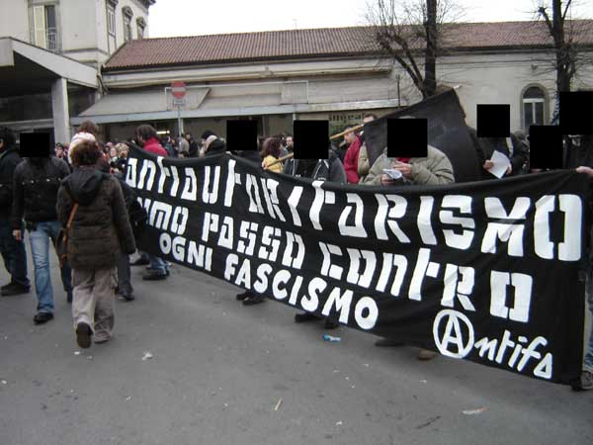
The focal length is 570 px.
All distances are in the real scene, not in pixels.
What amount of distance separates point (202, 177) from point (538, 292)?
11.3ft

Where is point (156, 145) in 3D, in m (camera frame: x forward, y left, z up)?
(7.07, 1.74, 0.96)

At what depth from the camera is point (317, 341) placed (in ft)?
16.0

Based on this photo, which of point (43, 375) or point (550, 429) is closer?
point (550, 429)

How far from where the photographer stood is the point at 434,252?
3865mm

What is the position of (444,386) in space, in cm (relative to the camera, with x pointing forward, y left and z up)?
(393, -102, -113)

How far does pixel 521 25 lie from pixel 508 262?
3226 cm

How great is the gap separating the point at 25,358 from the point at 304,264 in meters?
2.40

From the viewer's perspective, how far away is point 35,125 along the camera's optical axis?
26.9 meters

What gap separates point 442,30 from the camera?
79.0 ft

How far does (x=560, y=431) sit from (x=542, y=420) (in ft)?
0.48

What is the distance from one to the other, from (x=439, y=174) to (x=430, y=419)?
1912 mm

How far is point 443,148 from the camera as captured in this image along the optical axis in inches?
193

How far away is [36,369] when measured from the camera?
4.39 meters

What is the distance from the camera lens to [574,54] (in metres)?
19.8

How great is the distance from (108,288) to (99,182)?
923 millimetres

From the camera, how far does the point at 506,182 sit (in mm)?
3500

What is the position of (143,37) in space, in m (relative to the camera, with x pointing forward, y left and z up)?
(36.78, 9.90, 12.01)

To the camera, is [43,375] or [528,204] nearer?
[528,204]

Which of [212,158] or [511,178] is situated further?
[212,158]

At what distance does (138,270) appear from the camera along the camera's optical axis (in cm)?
767

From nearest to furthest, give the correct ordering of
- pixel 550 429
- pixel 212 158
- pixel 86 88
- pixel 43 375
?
pixel 550 429, pixel 43 375, pixel 212 158, pixel 86 88

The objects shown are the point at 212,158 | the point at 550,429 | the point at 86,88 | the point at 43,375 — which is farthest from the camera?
the point at 86,88
